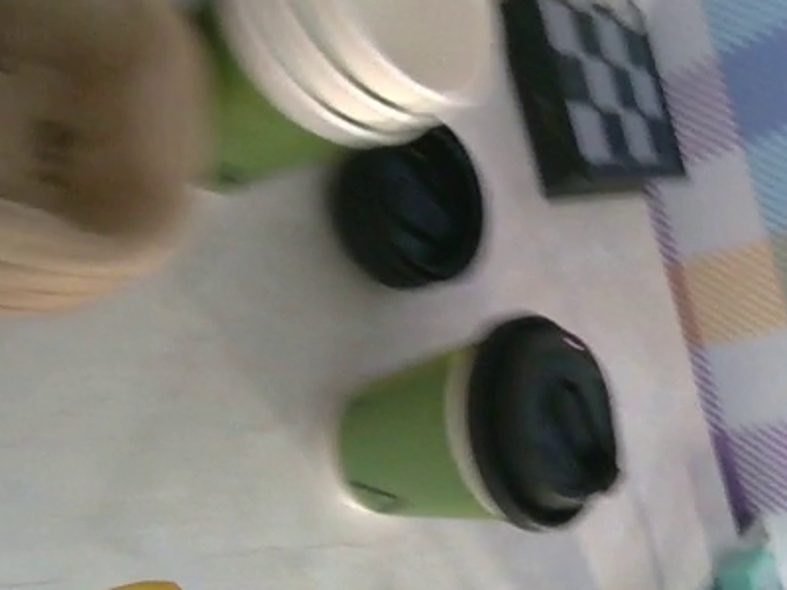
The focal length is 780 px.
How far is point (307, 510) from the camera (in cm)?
35.0
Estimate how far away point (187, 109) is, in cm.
23.7
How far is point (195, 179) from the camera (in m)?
0.234
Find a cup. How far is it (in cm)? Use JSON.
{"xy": [494, 429], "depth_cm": 28.9}
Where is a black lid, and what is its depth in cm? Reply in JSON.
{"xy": [538, 396], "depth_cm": 29.7}
